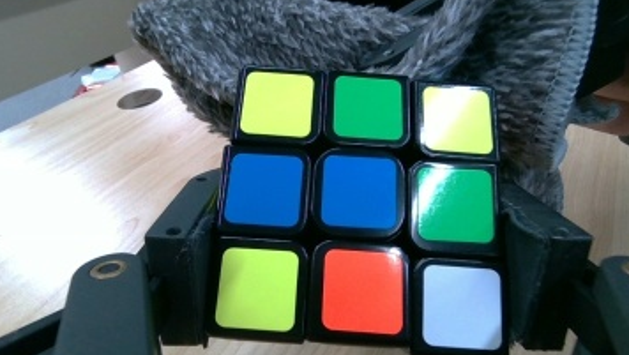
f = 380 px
For the colour-tiled puzzle cube seen at (363, 214) and the surface at (465, 32), whose distance to the camera is larger?
the surface at (465, 32)
For the fluffy grey cloth seen at (357, 30) and the surface at (69, 156), whose distance to the camera is larger?
the surface at (69, 156)
For the surface at (541, 320) and the surface at (36, 297), whose distance to the camera is larger?
the surface at (36, 297)
For the surface at (333, 244) and the surface at (626, 89), whose distance to the camera is larger?
the surface at (626, 89)
Depth of the surface at (624, 112) from the viewer?
0.15 m
Can you measure the surface at (333, 244) to the fluffy grey cloth seen at (357, 30)?
0.08 m
How far from the colour-tiled puzzle cube seen at (363, 214) is the surface at (624, 112)?
0.14 m
Now find how far the surface at (69, 156) is from the surface at (36, 297).
0.16 m
